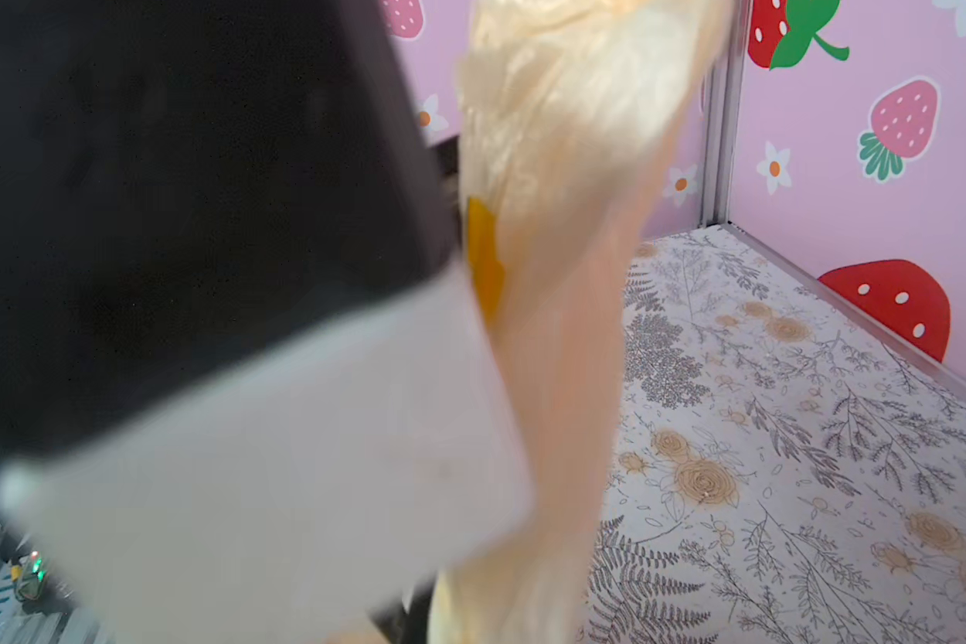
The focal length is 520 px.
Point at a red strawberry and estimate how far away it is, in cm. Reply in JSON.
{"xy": [899, 295], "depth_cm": 52.6}
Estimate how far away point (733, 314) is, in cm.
57.9
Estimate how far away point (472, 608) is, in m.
0.07
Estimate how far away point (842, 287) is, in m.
0.59
